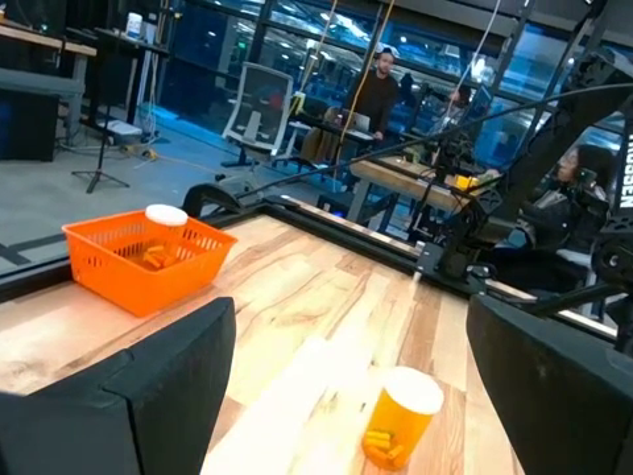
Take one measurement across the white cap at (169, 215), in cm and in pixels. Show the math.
Physical span ≈ 4.5 cm
Edge pixels: (145, 211), (186, 219)
Apparent span = sqrt((186 - 145)^2 + (219 - 211)^2) = 42 px
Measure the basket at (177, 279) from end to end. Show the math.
Physical span ≈ 15.7 cm
Edge pixels: (72, 277), (232, 244)
Apparent span = sqrt((232 - 72)^2 + (277 - 244)^2) = 163 px
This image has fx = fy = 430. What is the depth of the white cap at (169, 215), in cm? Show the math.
Distance = focal length * physical span / apparent span = 430 * 4.5 / 42 = 46.1 cm
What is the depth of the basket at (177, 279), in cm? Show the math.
Distance = focal length * physical span / apparent span = 430 * 15.7 / 163 = 41.4 cm
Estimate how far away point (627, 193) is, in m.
0.494
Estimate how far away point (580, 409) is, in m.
0.066
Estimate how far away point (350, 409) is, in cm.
37.3
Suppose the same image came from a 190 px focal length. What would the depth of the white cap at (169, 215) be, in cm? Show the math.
Distance = focal length * physical span / apparent span = 190 * 4.5 / 42 = 20.4 cm
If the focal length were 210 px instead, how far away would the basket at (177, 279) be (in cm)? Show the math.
Distance = focal length * physical span / apparent span = 210 * 15.7 / 163 = 20.2 cm
